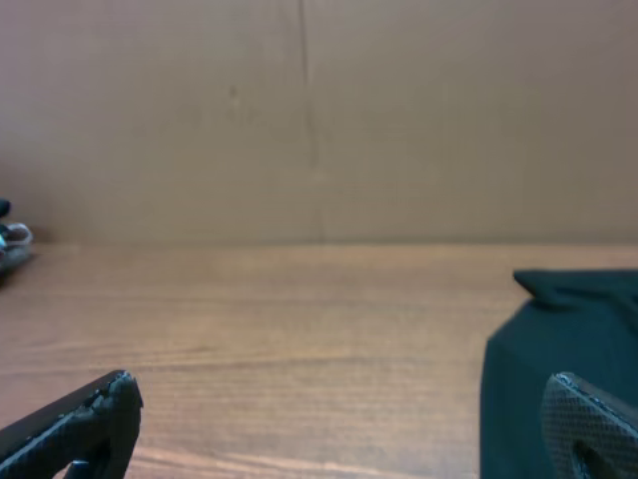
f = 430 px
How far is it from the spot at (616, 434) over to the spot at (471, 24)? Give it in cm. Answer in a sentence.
The estimated distance from the spot at (471, 24) to the spot at (616, 434) is 51.9 centimetres.
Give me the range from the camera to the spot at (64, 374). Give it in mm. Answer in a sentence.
The spot at (64, 374) has a depth from the camera of 427 millimetres.
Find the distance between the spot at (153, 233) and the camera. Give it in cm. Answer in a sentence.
The distance between the lens and the spot at (153, 233) is 70.8 centimetres.
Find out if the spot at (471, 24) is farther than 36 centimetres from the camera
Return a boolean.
True
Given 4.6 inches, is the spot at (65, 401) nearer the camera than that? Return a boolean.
True
